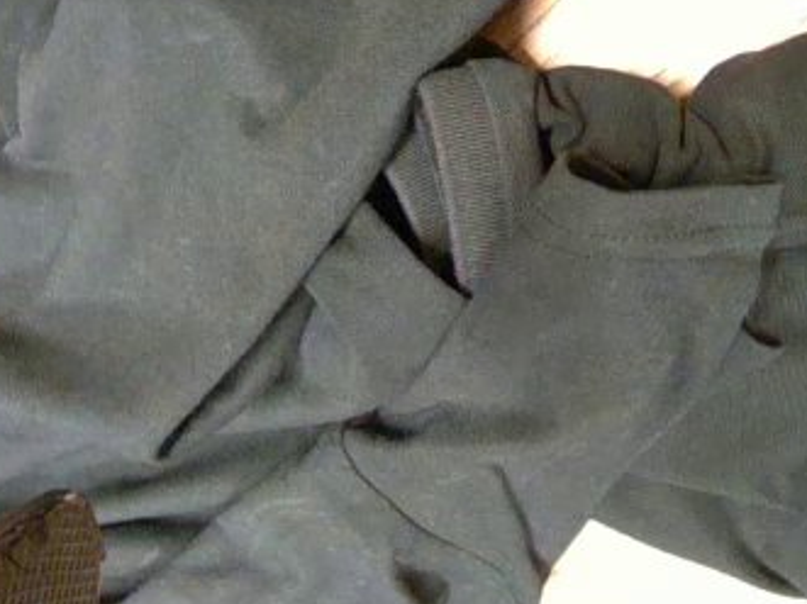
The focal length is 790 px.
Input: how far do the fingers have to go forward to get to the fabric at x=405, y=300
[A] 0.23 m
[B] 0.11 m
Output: B
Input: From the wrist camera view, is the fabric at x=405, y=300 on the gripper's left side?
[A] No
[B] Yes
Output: B
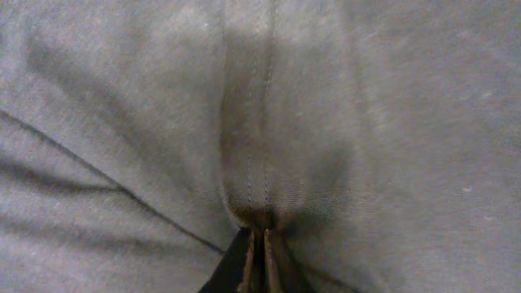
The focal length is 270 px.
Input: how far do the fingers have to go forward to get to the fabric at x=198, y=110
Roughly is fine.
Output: 0.03 m
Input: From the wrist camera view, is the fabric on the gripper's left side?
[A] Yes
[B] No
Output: A
